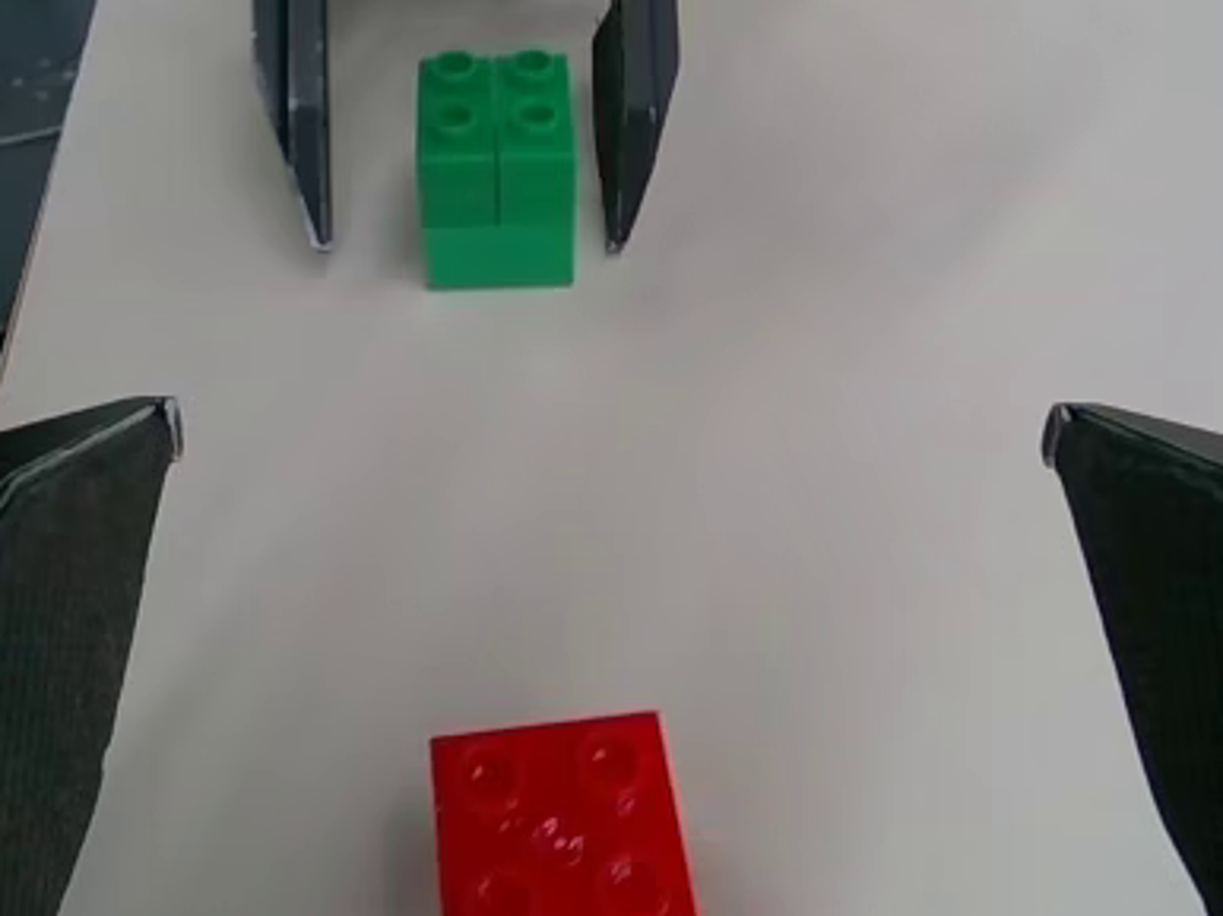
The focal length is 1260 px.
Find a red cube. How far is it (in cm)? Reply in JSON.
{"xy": [562, 876], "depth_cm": 14.8}
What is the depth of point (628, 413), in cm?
23.9
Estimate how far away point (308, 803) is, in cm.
18.9
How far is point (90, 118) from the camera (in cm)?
28.9
